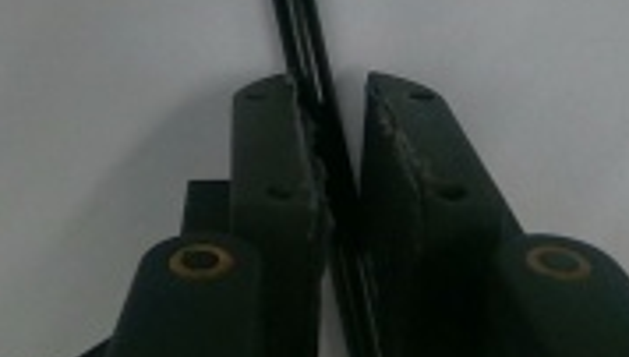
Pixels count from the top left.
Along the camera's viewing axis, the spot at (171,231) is 117 millimetres out.
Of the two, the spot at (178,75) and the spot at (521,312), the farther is the spot at (178,75).
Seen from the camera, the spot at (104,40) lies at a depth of 113 millimetres.
